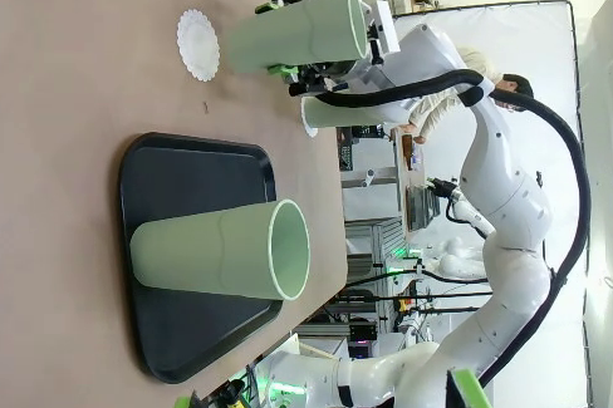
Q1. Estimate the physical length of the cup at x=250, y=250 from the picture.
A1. approximately 16.8 centimetres

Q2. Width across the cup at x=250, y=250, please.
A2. approximately 7.0 centimetres

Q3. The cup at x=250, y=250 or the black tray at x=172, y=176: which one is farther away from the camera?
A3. the black tray

